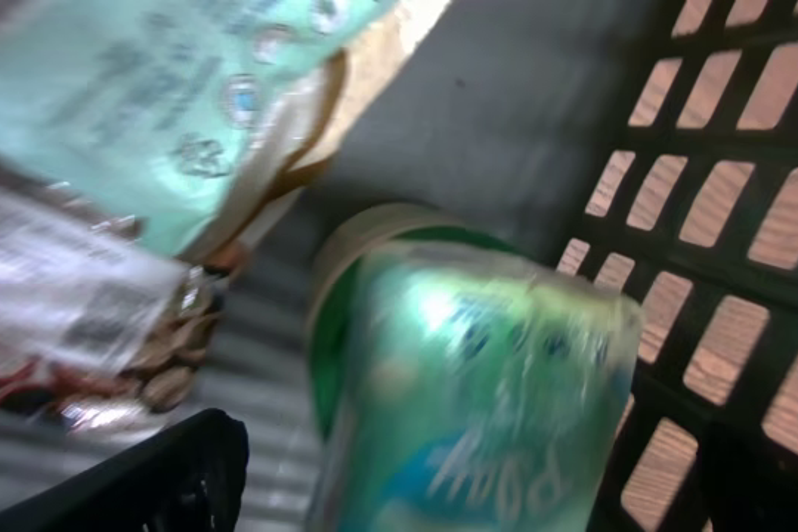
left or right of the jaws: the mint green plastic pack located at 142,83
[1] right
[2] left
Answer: [2] left
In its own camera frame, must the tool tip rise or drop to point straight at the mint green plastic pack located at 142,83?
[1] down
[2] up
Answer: [2] up
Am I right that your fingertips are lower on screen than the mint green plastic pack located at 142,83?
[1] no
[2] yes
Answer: [2] yes
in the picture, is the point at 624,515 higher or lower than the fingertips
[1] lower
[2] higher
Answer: [1] lower
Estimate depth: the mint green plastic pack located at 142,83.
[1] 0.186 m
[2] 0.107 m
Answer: [2] 0.107 m
